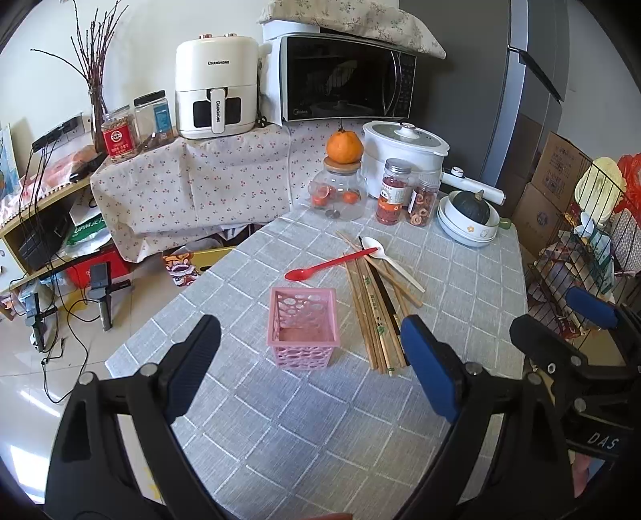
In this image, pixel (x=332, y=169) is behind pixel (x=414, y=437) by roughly 264 mm.
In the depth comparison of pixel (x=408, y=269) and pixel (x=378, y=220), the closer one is pixel (x=408, y=269).
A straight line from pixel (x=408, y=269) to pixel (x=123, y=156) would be 744 mm long.
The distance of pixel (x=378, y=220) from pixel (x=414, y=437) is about 459 mm.
